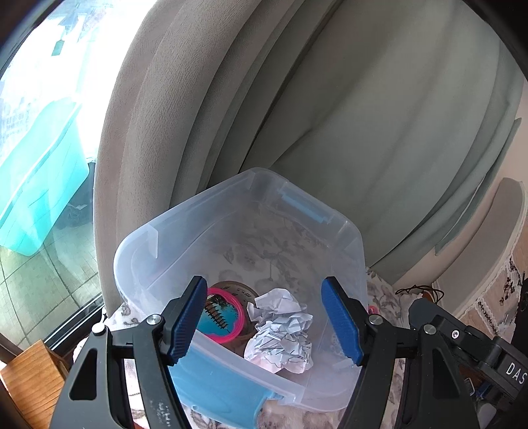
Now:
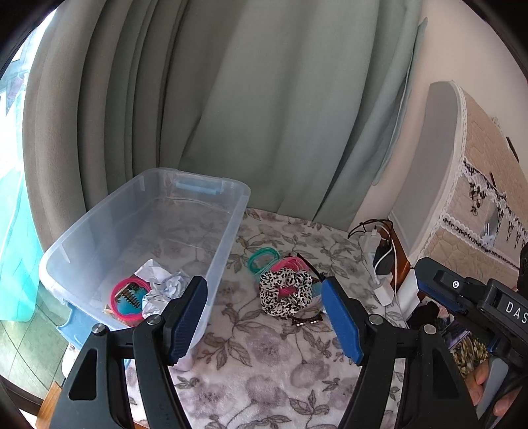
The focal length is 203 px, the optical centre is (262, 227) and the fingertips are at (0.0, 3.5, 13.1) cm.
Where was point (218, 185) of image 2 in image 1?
[327, 215]
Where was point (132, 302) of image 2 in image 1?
[217, 320]
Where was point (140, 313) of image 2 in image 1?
[225, 335]
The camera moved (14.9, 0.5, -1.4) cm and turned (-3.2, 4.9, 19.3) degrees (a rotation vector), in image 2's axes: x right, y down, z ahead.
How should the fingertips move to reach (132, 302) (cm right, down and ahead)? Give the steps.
Same point in image 1: (217, 320)
Lens distortion: too large to triangulate
Depth by eye ≈ 22.8 cm
Right of the camera ≈ -18.3 cm
Down from the camera ≈ 10.6 cm
Offset = (right, down, depth) - fingertips = (-18.3, 10.6, 22.8) - (0.0, 3.5, 13.1) = (-18.3, 7.1, 9.7) cm
Would the fingertips close on that exact spot? no
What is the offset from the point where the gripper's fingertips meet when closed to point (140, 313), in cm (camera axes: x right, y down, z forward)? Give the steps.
Same point in image 1: (225, 335)
Lens distortion: too large to triangulate
Depth by eye ≈ 22.1 cm
Right of the camera ≈ -16.7 cm
Down from the camera ≈ 11.7 cm
Offset = (right, down, depth) - fingertips = (-16.7, 11.7, 22.1) - (0.0, 3.5, 13.1) = (-16.7, 8.2, 9.0) cm
Would the fingertips close on that exact spot? no
